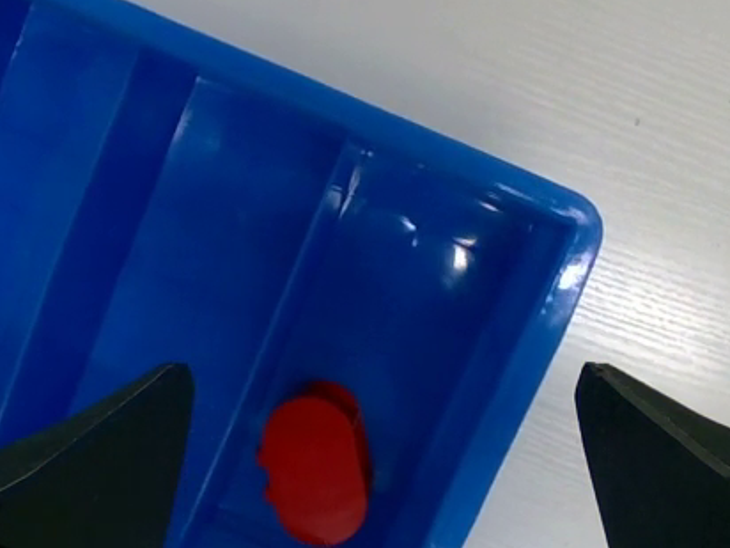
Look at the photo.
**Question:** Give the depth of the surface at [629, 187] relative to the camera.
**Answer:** 0.295 m

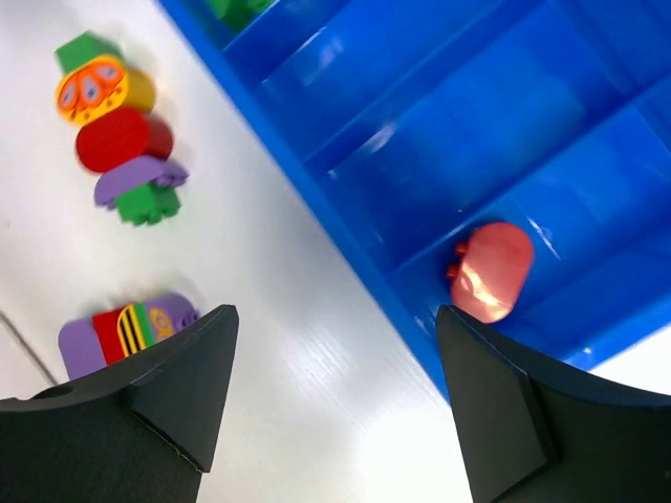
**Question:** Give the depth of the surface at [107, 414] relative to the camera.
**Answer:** 0.067 m

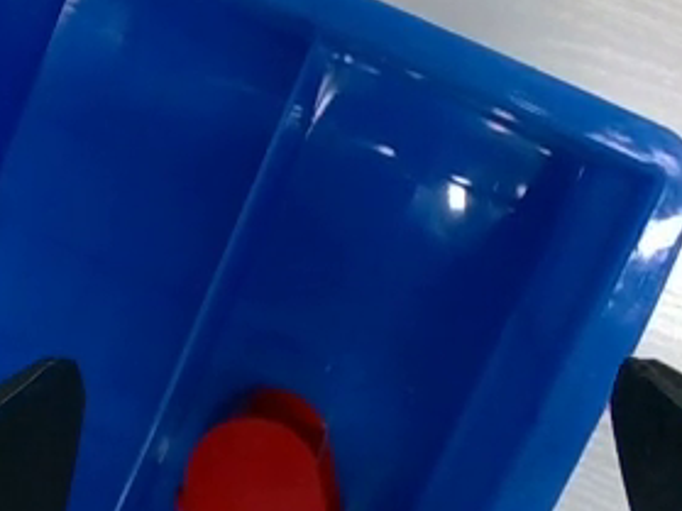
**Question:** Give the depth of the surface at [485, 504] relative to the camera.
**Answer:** 0.223 m

